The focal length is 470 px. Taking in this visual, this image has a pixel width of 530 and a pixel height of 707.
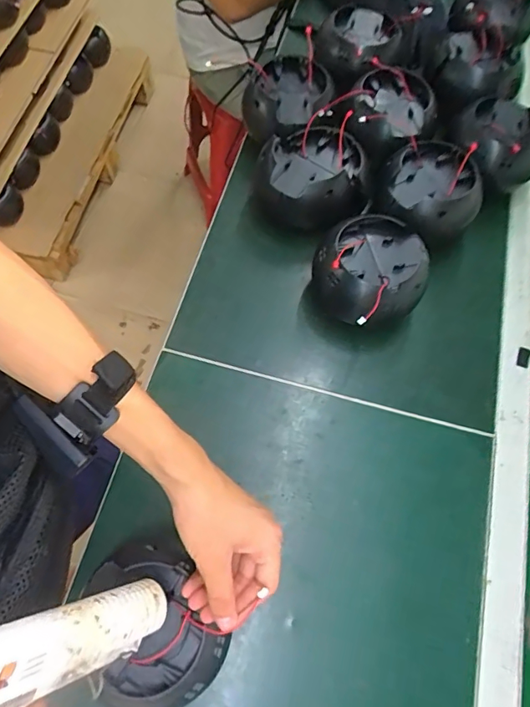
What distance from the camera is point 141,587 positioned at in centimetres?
35.7

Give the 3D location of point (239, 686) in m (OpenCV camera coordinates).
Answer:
(-0.023, 0.306, 0.433)

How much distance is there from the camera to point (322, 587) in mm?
472

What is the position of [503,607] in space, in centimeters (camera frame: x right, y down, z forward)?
(23.5, 25.0, 46.4)

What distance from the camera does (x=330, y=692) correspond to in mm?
431

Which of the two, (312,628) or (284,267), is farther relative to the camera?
(284,267)

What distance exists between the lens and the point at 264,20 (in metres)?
0.924

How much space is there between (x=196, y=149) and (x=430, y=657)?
1417mm

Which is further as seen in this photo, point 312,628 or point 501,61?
point 501,61

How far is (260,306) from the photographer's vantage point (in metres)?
0.603

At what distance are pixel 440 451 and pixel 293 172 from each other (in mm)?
373

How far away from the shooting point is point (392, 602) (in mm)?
469

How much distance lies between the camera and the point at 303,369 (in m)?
0.562

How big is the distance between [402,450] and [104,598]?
33.9 centimetres

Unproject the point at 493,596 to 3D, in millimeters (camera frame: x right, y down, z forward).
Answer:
(227, 241, 468)

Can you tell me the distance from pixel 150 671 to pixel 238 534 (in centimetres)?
13.7

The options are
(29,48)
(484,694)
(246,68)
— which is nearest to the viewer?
(484,694)

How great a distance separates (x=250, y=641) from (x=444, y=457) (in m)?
0.278

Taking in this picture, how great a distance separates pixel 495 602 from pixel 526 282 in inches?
15.56

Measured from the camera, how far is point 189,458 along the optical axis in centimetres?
34.5

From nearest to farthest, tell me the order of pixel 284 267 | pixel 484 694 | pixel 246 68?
pixel 484 694 → pixel 284 267 → pixel 246 68

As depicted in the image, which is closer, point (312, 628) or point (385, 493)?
point (312, 628)

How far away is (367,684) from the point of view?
1.416 feet
